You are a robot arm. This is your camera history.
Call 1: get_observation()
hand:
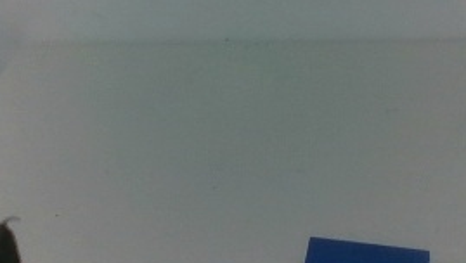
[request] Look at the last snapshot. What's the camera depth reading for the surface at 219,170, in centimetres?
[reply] 47.8 centimetres
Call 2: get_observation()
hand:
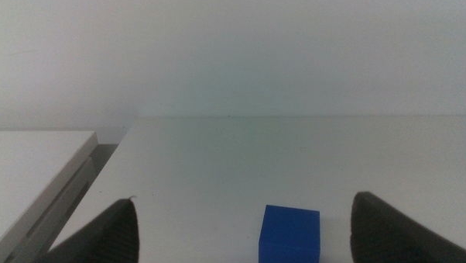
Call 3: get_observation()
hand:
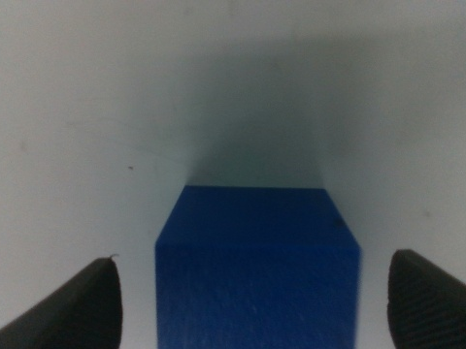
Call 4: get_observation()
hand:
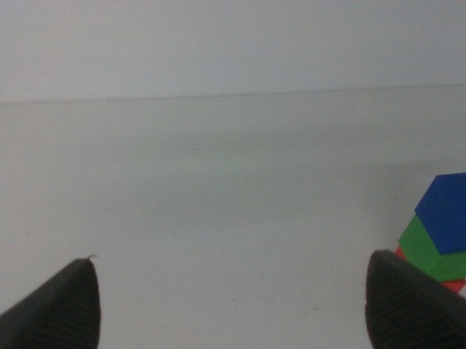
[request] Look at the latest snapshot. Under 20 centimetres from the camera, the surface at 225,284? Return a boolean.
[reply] false
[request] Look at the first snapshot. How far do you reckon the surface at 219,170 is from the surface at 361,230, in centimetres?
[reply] 9.8 centimetres
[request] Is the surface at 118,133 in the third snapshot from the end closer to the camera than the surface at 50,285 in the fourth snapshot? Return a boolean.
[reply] false
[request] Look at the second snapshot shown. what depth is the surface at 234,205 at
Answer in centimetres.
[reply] 41.6 centimetres
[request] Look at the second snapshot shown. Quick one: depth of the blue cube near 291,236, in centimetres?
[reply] 29.5 centimetres
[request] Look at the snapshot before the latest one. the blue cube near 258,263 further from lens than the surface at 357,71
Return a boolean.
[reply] false
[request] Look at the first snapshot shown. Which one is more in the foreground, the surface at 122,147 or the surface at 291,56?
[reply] the surface at 122,147
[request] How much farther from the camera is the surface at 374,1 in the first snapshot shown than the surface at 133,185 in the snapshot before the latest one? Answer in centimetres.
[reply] 45.6 centimetres
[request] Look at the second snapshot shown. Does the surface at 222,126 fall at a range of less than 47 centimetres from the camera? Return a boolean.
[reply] false
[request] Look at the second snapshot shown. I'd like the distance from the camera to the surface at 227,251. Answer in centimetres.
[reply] 35.2 centimetres
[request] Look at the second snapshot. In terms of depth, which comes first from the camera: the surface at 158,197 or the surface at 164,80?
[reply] the surface at 158,197
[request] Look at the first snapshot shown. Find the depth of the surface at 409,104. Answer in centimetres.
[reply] 54.1 centimetres
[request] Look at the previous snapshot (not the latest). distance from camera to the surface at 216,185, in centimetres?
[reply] 15.8 centimetres
